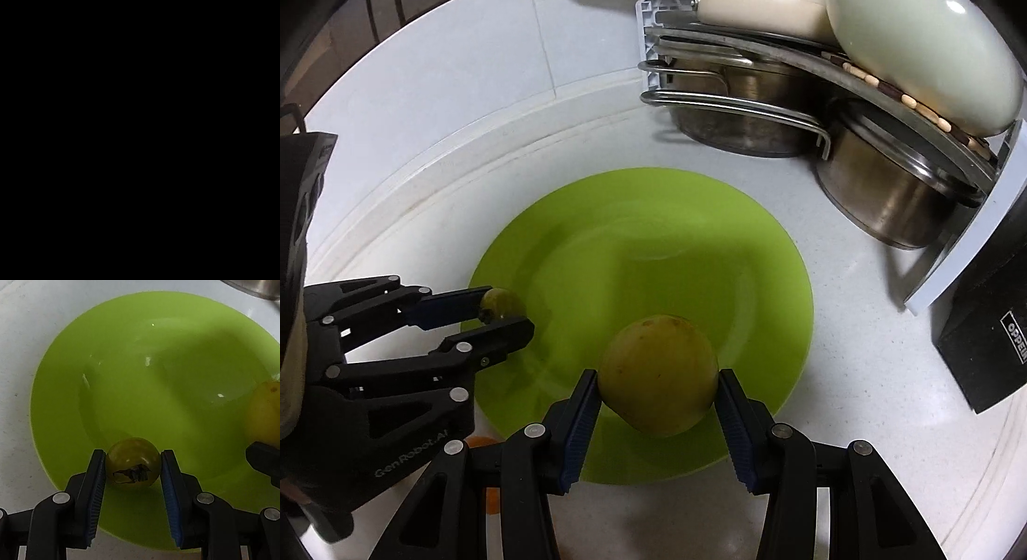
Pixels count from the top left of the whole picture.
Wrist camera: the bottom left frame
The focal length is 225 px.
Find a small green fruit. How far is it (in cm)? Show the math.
Position in the image: (134, 462)
Edges: (106, 463), (160, 463)
Apparent size = 160 - 106 = 54 px
Actual size ≈ 2.7 cm
Depth = focal length × actual size / apparent size = 225 × 2.7 / 54 = 11.2 cm
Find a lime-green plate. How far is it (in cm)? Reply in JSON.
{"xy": [154, 355], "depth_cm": 18.5}
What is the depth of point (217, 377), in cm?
17.5
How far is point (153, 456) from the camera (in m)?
0.109
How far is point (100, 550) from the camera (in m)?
0.112
